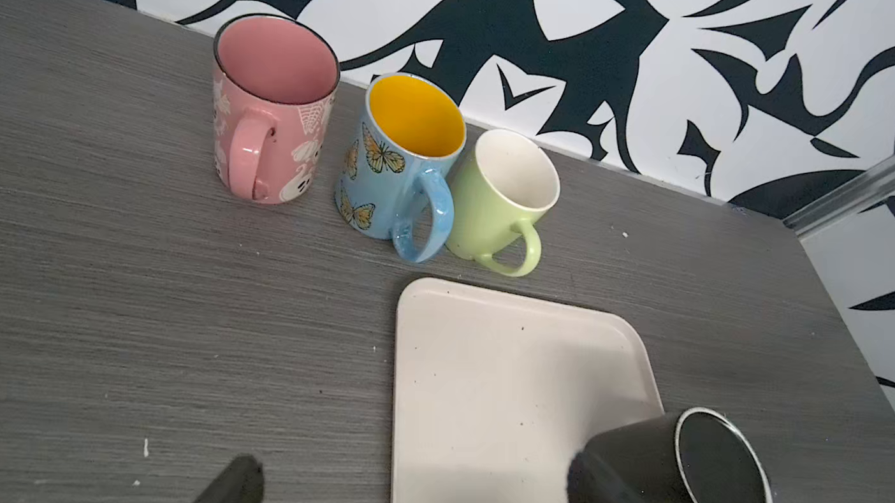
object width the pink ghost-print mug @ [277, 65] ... 8.1 cm
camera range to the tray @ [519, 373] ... 38.4 cm
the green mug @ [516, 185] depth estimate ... 41.1 cm
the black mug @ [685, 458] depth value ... 28.6 cm
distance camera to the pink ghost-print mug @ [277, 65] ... 34.2 cm
